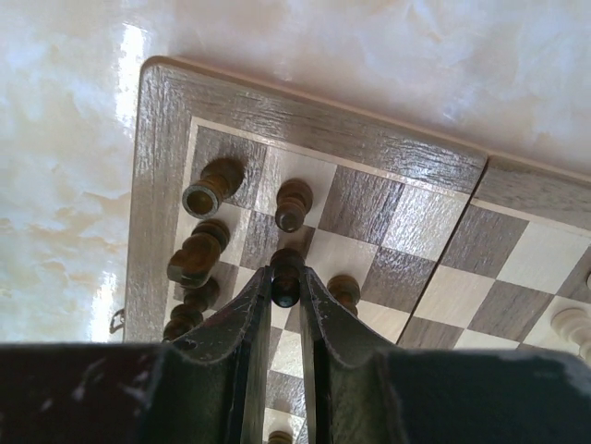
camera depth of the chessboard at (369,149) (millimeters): 147
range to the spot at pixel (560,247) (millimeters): 158
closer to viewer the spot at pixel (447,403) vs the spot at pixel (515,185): spot at pixel (447,403)
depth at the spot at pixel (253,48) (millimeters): 158
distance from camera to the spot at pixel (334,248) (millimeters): 167
